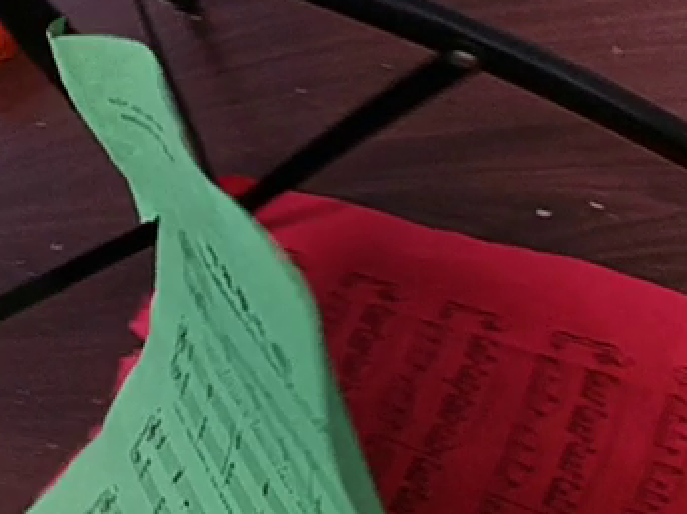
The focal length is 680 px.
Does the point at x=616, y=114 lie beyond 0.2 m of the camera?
no
